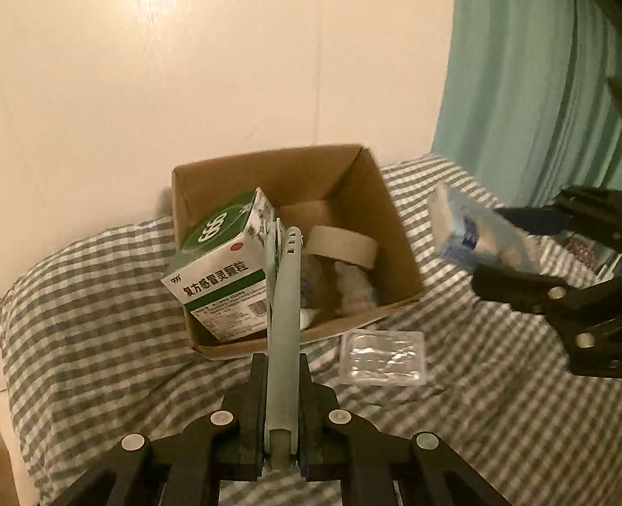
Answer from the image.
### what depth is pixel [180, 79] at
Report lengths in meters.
0.262 m.

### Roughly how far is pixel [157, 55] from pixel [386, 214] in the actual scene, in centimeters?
31.0 cm.

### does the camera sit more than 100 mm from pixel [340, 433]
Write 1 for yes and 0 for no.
0

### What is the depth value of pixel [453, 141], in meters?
0.796 m.

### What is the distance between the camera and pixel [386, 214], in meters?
0.305 m.

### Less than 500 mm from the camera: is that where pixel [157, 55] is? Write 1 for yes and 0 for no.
1

